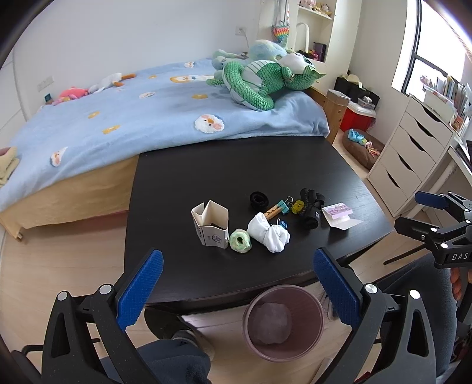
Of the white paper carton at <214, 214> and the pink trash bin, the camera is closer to the white paper carton.
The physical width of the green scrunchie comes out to 32 mm.
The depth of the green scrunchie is 289 mm.
